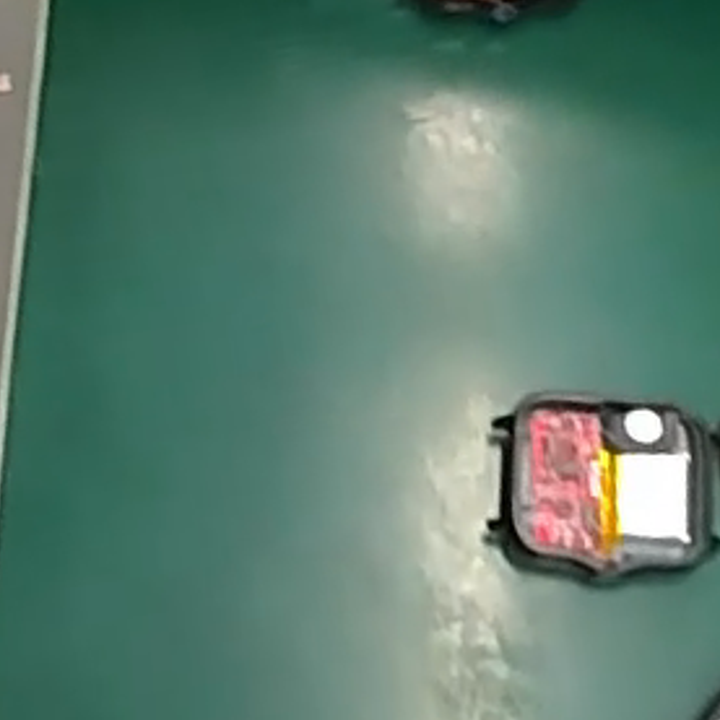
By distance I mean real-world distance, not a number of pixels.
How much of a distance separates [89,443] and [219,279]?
0.048m

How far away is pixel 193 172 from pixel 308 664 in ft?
0.389

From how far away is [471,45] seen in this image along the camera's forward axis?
35.7 cm

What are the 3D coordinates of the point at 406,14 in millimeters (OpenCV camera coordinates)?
(12, -85, 358)

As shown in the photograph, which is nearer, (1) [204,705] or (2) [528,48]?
(1) [204,705]

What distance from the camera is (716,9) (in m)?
0.359

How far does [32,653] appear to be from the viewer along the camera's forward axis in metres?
0.311

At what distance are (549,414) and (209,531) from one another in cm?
7.9

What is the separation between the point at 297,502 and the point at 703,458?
88 mm

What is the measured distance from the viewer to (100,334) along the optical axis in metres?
0.336

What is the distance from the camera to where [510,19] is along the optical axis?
13.95 inches

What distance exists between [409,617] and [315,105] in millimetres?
125

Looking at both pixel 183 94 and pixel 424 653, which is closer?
pixel 424 653

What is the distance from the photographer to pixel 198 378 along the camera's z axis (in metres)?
0.332

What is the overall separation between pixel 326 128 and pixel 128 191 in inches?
1.95

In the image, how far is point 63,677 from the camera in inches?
12.16

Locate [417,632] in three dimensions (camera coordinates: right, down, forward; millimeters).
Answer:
(12, 58, 309)

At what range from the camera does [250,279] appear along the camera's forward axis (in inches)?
13.33

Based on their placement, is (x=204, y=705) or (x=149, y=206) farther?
(x=149, y=206)

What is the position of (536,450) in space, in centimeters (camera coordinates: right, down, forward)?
(3.8, 2.0, 31.4)

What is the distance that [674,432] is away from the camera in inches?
12.40
